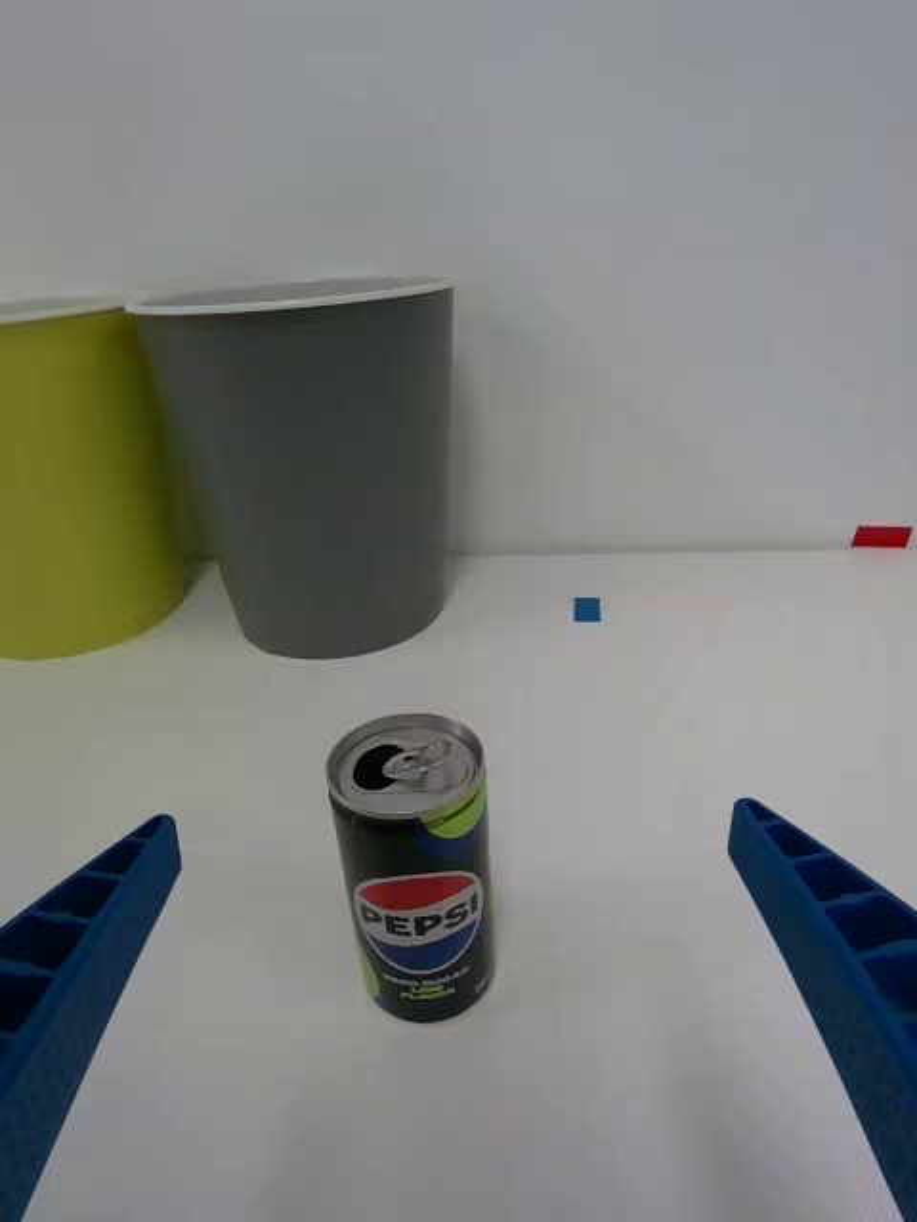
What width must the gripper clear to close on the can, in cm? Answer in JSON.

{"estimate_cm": 4.9}

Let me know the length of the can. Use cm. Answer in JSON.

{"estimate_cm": 11.2}

